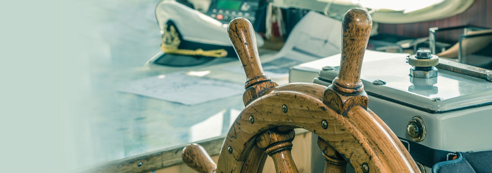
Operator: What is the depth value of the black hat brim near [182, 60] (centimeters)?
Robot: about 209cm
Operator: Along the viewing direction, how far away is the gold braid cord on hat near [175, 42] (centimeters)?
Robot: about 218cm
